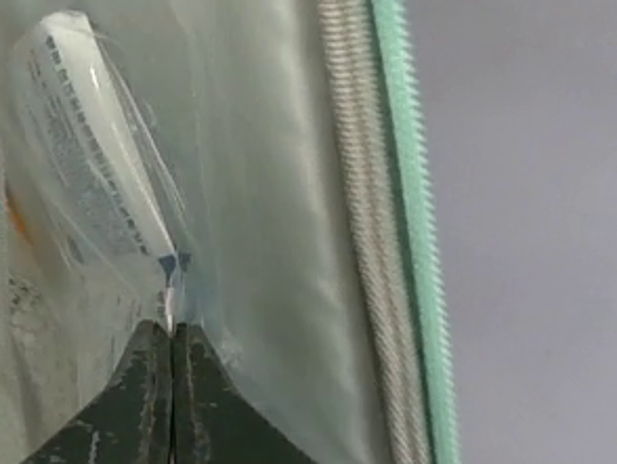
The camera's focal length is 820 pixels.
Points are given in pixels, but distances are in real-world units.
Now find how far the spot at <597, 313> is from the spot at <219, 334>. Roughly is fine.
0.39m

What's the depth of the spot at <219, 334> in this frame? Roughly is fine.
0.14m

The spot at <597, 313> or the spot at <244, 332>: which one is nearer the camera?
the spot at <244, 332>

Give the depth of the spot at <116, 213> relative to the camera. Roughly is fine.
0.14m

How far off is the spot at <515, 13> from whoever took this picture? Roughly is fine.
0.55m

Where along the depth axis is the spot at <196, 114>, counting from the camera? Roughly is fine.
0.13m

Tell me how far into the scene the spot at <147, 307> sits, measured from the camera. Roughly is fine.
0.14m

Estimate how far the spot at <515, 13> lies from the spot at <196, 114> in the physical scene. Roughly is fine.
0.46m

